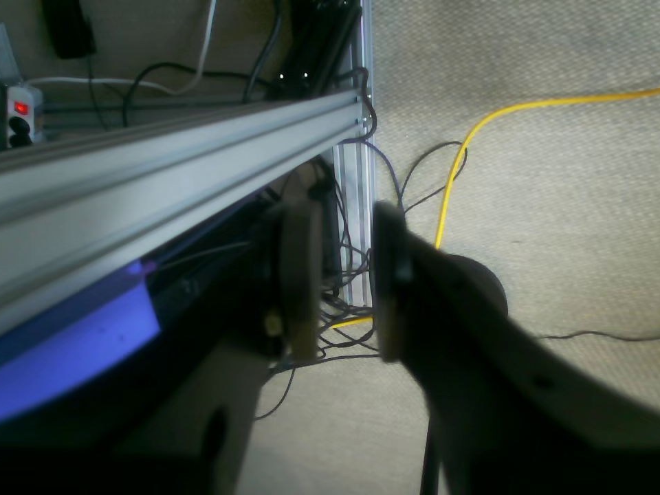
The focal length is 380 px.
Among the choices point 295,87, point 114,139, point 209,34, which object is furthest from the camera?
point 209,34

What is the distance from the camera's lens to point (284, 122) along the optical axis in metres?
0.356

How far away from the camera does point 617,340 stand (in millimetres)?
681

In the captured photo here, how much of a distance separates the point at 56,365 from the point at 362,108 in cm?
53.3

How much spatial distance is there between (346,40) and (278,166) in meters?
0.259

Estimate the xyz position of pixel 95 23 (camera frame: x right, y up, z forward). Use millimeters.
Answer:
(-446, 427, 729)

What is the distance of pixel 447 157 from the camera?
64.7 centimetres

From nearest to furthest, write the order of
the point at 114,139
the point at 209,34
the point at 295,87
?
the point at 114,139, the point at 295,87, the point at 209,34

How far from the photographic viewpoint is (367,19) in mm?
574

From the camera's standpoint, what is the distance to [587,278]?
2.137 feet

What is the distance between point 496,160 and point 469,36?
19.7 cm

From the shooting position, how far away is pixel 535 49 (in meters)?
0.544

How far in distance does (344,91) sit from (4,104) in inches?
31.95

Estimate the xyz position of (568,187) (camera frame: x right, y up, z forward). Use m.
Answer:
(0.393, 0.099, 0.604)

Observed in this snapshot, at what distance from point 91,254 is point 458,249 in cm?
63.4

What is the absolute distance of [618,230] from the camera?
605 millimetres

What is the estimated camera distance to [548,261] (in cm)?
66.3

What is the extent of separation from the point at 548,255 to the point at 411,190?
0.270 m

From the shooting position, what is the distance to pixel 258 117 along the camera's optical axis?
31.3 cm

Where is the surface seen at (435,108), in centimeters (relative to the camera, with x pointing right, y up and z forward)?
(17.6, 23.2, 62.1)

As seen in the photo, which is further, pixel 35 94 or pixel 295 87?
pixel 35 94

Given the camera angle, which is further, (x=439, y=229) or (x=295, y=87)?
(x=439, y=229)
